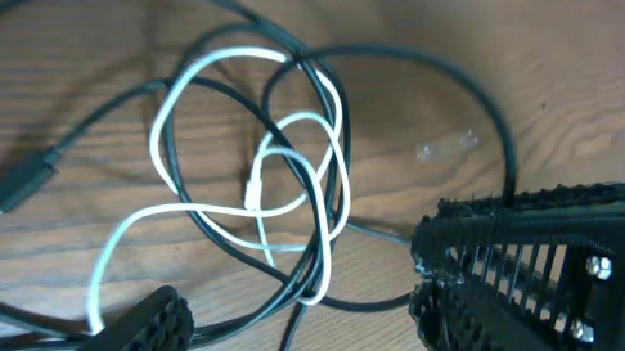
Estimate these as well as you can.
the plug at (12, 189) approach depth from fingertips	89 millimetres
the plug at (12, 189) offset from gripper (L/R)	Left by 133 millimetres
